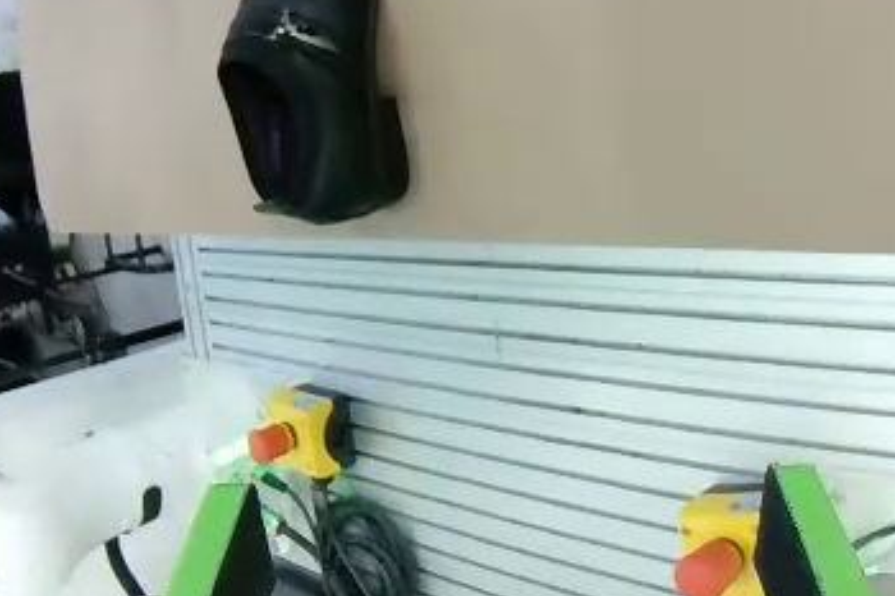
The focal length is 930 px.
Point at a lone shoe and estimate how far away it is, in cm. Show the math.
Position in the image: (308, 34)
Opposite edges: (223, 46), (380, 20)
Size in the image = √((380 − 223)² + (46 − 20)²) = 159 px
True size ≈ 10.5 cm
Depth = focal length × true size ÷ size in the image = 930 × 10.5 ÷ 159 = 61.4 cm
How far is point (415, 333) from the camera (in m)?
0.862
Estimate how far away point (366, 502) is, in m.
0.955
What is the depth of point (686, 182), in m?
0.498
